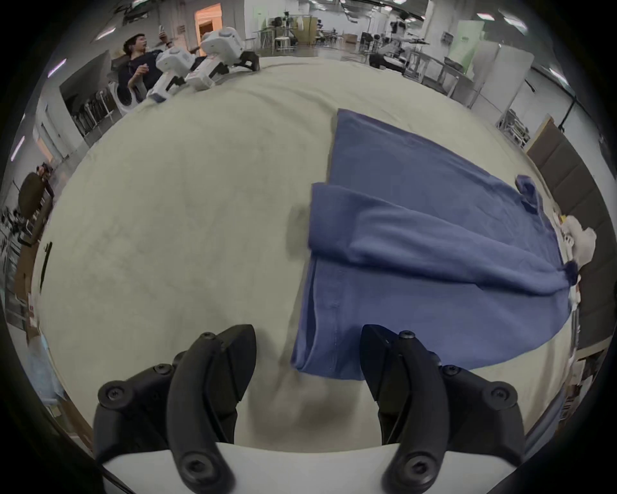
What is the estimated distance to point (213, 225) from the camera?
12.7 centimetres

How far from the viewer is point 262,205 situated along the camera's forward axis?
0.134 m

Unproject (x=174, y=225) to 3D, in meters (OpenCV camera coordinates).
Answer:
(-0.115, -0.019, 0.128)

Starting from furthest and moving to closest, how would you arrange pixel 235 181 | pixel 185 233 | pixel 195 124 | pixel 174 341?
1. pixel 195 124
2. pixel 235 181
3. pixel 185 233
4. pixel 174 341

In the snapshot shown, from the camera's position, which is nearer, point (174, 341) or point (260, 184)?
point (174, 341)

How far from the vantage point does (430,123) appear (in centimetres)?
21.6

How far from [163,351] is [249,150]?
0.631 feet

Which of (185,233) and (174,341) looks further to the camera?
(185,233)

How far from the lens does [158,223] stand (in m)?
0.129

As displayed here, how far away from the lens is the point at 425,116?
8.95 inches

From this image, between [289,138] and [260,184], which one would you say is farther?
[289,138]

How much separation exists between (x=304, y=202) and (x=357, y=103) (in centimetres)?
22.0

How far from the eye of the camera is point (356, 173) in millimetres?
180

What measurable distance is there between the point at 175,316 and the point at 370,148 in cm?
25.9

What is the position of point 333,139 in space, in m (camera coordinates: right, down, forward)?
(0.028, -0.121, 0.180)

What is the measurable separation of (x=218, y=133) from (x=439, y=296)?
0.308m

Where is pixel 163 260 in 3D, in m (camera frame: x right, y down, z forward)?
(-0.116, 0.010, 0.115)

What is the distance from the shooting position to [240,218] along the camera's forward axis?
13.0cm

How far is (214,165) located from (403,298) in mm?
217

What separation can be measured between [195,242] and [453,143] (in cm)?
36.3

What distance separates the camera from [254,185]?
0.143 meters

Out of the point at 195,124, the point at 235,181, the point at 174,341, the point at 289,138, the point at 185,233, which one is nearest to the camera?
the point at 174,341

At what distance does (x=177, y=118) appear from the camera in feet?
0.721
